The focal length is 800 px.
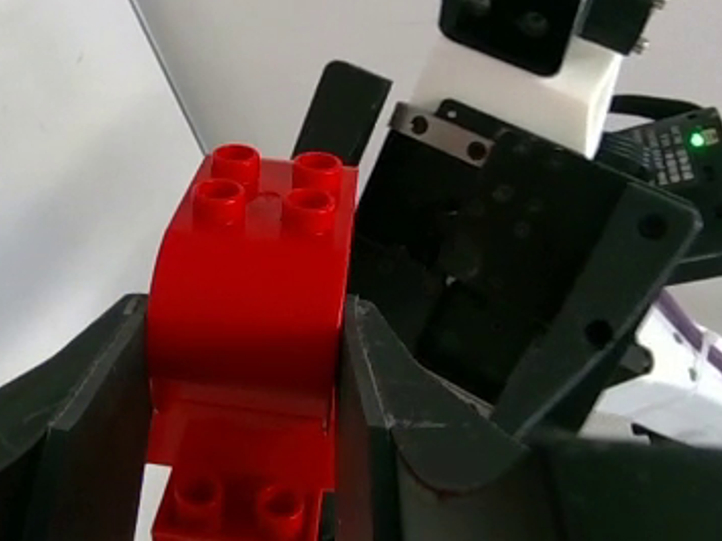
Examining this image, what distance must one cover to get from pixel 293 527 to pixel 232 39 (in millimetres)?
676

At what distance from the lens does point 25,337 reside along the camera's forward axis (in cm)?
48.9

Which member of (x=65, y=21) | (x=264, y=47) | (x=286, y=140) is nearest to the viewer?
(x=65, y=21)

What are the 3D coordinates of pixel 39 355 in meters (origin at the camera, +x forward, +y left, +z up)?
(0.499, 0.208, -0.056)

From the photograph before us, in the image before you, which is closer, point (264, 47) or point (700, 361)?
point (700, 361)

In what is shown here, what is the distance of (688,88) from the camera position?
73.2 cm

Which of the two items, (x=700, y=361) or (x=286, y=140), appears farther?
(x=286, y=140)

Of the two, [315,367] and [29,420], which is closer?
[29,420]

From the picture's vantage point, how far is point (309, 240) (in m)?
0.136

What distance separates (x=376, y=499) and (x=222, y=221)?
0.258 ft

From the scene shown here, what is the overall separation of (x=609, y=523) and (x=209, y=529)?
127 mm

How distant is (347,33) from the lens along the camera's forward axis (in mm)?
742

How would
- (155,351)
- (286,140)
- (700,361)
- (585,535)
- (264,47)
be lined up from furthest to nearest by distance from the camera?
1. (286,140)
2. (264,47)
3. (700,361)
4. (155,351)
5. (585,535)

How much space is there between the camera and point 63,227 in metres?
0.545

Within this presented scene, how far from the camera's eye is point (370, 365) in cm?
10.9

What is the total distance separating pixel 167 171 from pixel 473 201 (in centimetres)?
49.5

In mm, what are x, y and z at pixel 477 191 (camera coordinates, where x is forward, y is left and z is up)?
(247, -35, 24)

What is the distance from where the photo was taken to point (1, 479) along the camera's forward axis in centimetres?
6.4

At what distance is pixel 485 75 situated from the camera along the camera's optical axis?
10.04 inches

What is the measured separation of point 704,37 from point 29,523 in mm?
744

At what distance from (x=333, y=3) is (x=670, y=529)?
29.14 inches

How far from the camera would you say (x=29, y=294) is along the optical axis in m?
0.500

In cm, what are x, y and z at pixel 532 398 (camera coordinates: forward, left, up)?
(21.3, -4.3, -3.2)
